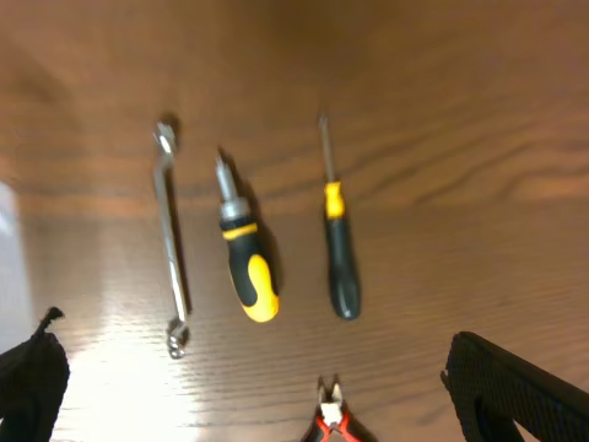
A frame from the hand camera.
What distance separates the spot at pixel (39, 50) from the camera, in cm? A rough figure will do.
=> 25 centimeters
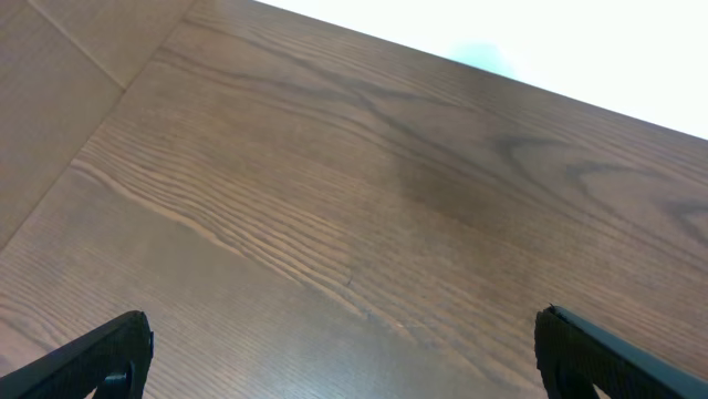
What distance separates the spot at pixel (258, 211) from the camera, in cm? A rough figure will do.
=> 44 centimeters
